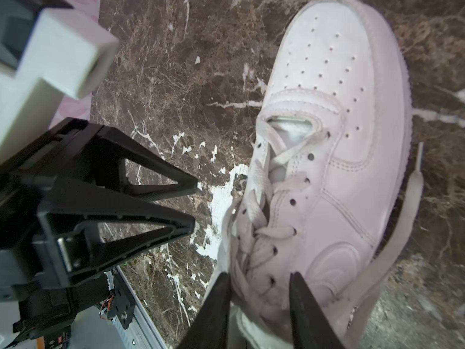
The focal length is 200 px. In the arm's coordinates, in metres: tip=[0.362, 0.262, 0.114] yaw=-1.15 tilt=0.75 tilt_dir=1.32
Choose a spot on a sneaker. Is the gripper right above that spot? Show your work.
Sneaker: at (308, 220)
Going straight down, the gripper lands at: (257, 284)
Gap right in the picture ~ 0.014 m
Gap up in the picture ~ 0.023 m
Picture right, in the arm's axes = (cos(yaw), sin(yaw)) = (cos(-1.15), sin(-1.15)) = (0.408, -0.913)
Picture up, in the arm's axes = (-sin(yaw), cos(yaw)) = (0.913, 0.408)
Move = gap right * picture right + gap up * picture up = 0.014 * (0.408, -0.913) + 0.023 * (0.913, 0.408) = (0.027, -0.003) m
New position = tip + move = (0.362, 0.262) + (0.027, -0.003) = (0.389, 0.259) m
Length of the move = sqrt(0.027**2 + (-0.003)**2) = 0.027 m
Lined up (within 0.02 m)? 0.027 >= 0.02, so no
